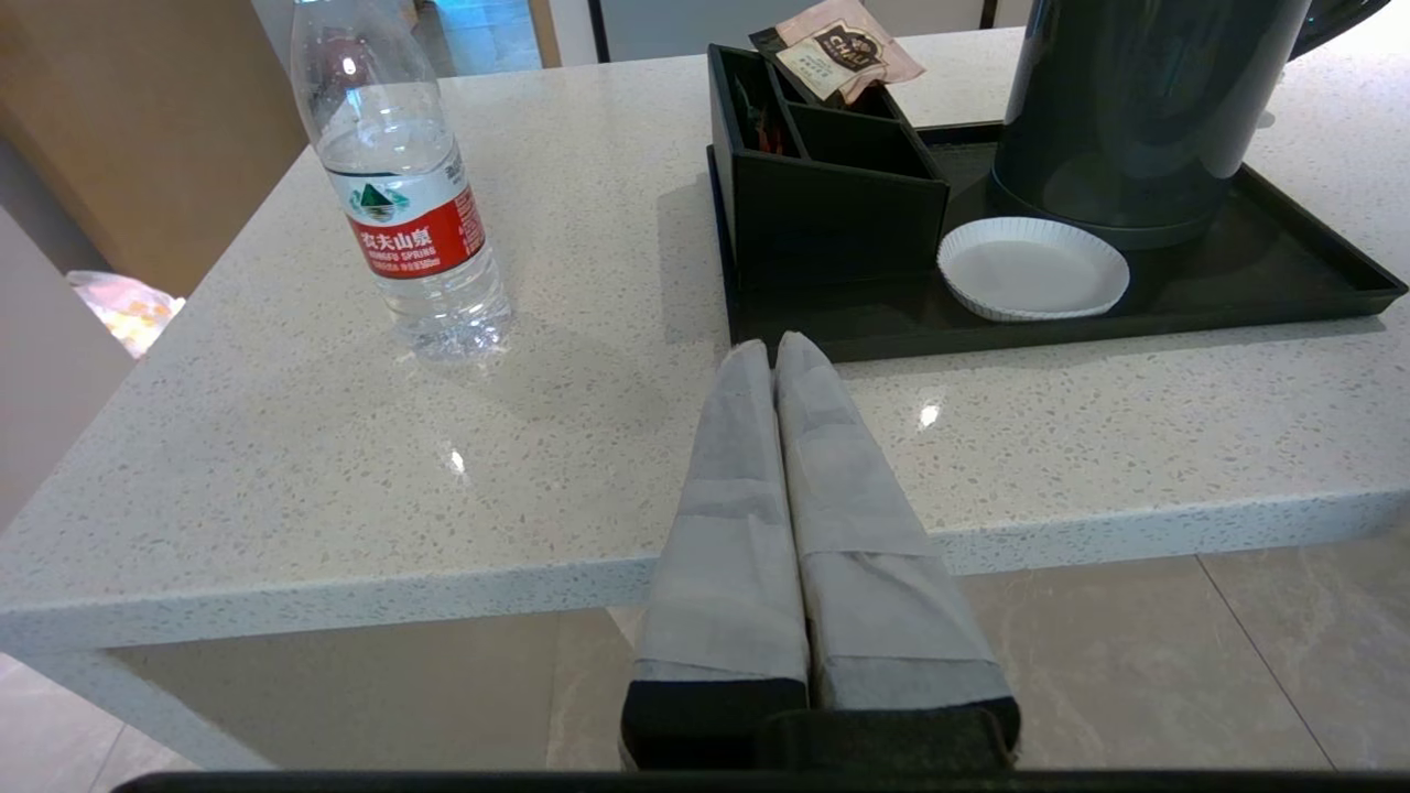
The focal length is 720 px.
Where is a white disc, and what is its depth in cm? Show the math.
Pixel: (1034, 268)
Opposite edges: (939, 269), (1129, 269)
Size in the image = 1129 - 939 = 190 px
Physical size ≈ 10.4 cm
Distance = focal length · physical size / size in the image = 720 · 10.4 / 190 = 39.4 cm
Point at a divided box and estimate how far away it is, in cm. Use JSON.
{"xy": [826, 187], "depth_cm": 38.5}
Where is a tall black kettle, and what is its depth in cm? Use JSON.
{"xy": [1146, 105], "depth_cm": 39.0}
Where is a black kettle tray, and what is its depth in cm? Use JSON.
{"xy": [1289, 288], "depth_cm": 40.9}
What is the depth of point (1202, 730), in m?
1.13
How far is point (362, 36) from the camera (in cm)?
30.3
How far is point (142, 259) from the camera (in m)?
1.89
